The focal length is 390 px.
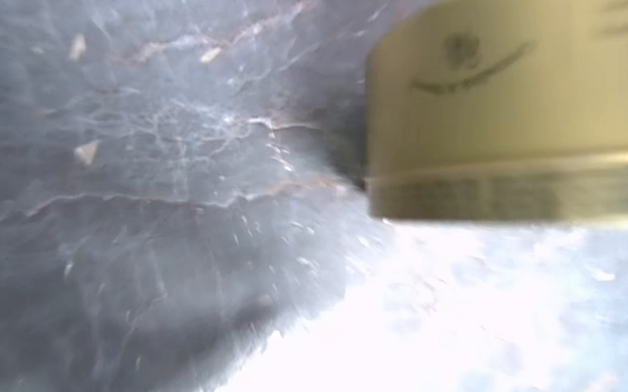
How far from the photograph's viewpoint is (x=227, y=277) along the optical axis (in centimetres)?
12.1

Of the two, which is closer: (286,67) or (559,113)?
(559,113)

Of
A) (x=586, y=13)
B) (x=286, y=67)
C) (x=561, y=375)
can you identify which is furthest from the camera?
(x=561, y=375)

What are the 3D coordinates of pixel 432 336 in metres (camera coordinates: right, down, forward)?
(0.048, 0.054, 0.155)

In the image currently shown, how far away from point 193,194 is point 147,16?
46mm

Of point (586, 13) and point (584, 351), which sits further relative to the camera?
point (584, 351)

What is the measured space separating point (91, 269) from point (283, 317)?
0.06 meters

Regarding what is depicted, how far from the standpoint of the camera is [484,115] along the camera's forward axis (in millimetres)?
72

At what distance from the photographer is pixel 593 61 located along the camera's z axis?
2.50 inches

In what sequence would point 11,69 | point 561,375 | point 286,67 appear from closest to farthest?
point 11,69 → point 286,67 → point 561,375

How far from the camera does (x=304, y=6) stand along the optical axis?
0.13 meters

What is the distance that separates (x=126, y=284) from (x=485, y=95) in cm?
10.0

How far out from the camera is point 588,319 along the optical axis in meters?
0.20

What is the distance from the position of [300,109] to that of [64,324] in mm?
90

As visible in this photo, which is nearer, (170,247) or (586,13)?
(586,13)

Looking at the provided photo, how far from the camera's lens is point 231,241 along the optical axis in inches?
4.77

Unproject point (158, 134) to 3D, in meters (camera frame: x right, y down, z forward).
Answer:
(-0.044, -0.016, 0.112)

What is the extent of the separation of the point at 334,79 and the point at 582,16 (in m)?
0.08

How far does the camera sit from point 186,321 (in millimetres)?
116

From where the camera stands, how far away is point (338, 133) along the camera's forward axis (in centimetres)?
13.6

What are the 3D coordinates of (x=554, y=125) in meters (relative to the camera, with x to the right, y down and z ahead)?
(0.039, -0.010, 0.066)

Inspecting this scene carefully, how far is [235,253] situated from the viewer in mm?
122
